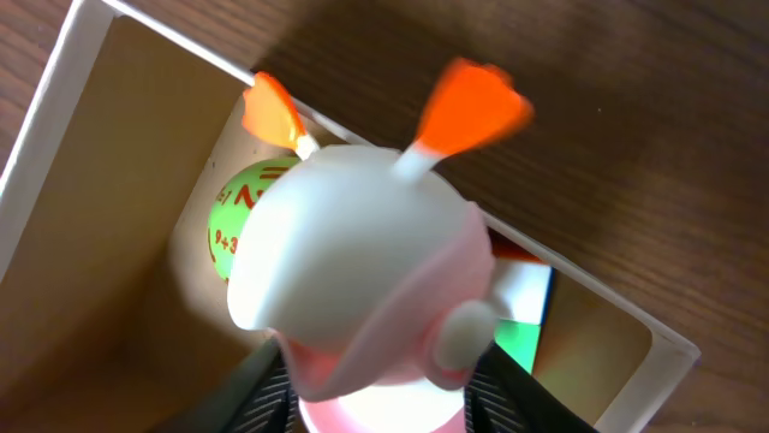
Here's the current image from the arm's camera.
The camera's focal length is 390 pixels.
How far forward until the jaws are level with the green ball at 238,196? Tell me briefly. Close to 62 millimetres.
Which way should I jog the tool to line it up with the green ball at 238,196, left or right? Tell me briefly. Left, I think.
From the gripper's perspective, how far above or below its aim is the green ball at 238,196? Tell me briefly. Looks like 17 millimetres up.
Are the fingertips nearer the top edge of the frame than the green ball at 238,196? No.
